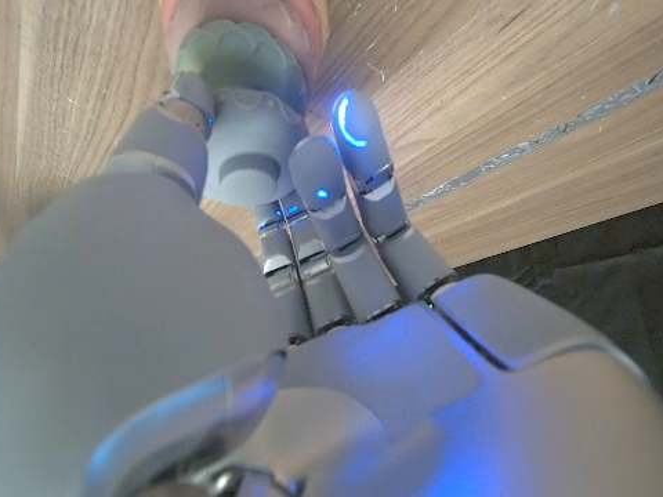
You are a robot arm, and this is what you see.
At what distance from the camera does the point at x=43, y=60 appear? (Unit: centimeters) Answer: About 20.1 centimeters
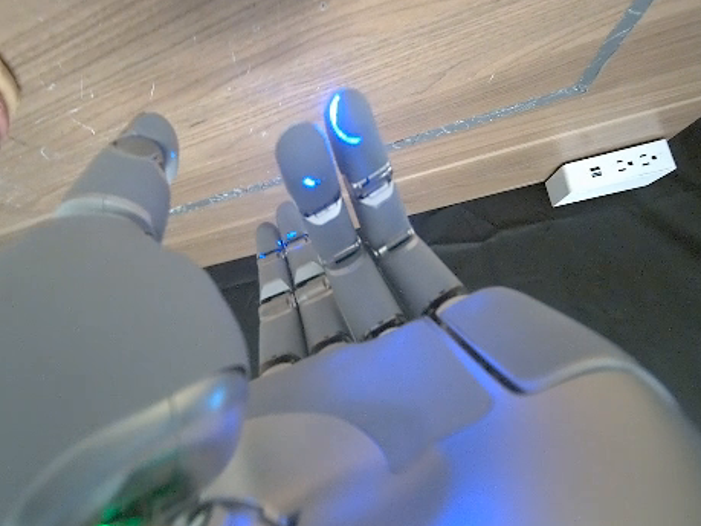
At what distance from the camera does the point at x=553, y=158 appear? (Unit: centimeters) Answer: About 51.6 centimeters
